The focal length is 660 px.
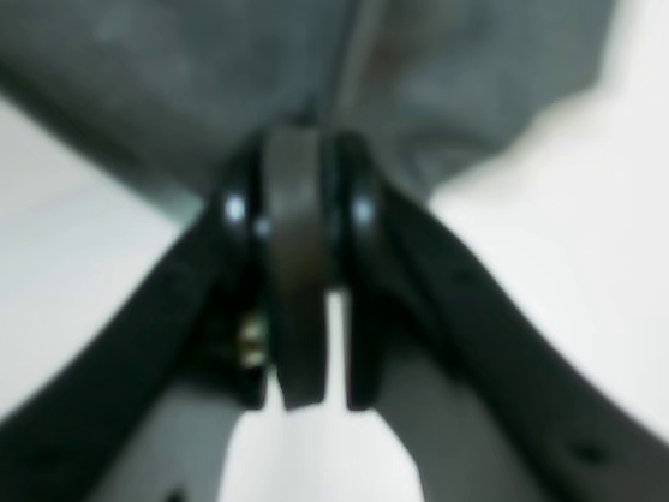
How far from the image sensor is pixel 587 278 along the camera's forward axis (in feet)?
0.555

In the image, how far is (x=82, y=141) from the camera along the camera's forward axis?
13.0 centimetres

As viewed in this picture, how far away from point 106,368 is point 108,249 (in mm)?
76

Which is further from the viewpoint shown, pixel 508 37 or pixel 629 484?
pixel 508 37

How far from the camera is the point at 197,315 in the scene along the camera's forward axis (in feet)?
0.258

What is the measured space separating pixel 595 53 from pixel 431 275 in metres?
0.098

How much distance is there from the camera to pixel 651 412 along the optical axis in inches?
7.29

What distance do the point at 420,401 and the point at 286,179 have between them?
37 mm

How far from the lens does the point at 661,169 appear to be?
0.166 metres

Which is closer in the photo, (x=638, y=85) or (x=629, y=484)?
(x=629, y=484)

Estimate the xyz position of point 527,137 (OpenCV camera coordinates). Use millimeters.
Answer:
(45, -27, 155)

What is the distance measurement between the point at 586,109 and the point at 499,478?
11.6 centimetres

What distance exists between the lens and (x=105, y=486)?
5.5cm

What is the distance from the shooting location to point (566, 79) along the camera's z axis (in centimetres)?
15.3

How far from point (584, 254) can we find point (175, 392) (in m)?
0.126

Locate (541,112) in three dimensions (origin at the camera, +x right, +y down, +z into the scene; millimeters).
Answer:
(48, -32, 153)

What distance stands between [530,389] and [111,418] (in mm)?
41

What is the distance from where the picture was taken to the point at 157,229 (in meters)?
0.141

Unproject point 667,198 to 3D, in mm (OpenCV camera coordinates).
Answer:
(85, -13, 169)

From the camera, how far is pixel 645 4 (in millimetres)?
154
